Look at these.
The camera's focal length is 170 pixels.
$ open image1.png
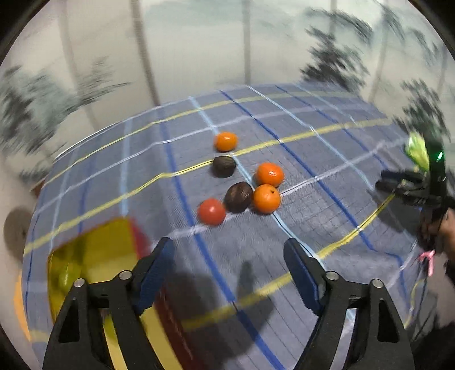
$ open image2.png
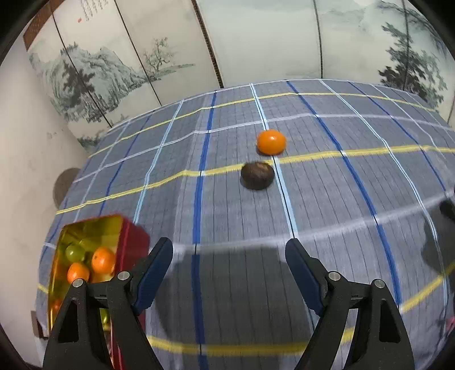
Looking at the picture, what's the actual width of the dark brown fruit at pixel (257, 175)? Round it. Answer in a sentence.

It's about 4 cm across.

